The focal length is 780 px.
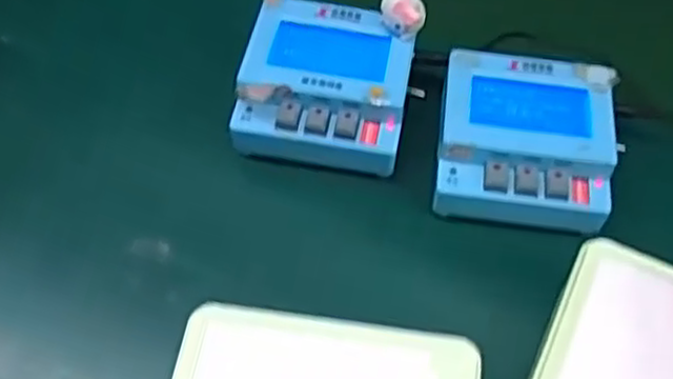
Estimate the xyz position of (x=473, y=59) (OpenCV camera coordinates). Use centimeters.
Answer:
(8.6, -8.1, 48.1)

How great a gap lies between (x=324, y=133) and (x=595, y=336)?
19.6 cm

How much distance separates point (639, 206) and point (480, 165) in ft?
0.46

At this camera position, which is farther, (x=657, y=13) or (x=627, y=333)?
(x=657, y=13)

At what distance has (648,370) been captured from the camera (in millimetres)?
355

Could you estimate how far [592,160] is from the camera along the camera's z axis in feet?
1.44

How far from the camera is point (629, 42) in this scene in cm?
56.9

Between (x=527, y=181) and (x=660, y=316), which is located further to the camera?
(x=527, y=181)

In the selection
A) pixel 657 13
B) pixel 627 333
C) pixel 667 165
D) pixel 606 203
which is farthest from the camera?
pixel 657 13

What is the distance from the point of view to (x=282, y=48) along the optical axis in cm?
48.6

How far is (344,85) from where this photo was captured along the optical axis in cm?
46.9

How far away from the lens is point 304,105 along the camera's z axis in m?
0.47

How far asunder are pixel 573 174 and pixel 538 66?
7.7cm

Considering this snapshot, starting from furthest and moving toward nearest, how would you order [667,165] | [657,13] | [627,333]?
[657,13] > [667,165] > [627,333]

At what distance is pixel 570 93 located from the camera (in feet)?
1.53

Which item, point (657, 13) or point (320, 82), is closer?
point (320, 82)

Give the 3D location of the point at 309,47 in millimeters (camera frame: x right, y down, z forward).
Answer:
(-16, -88, 487)

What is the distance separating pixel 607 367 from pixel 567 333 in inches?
0.97

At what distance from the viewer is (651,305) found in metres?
0.37

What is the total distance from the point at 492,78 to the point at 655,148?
0.14 metres

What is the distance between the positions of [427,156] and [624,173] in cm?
14.4

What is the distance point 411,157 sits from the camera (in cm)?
48.7

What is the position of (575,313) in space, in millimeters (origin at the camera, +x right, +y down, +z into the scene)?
(119, 61, 378)
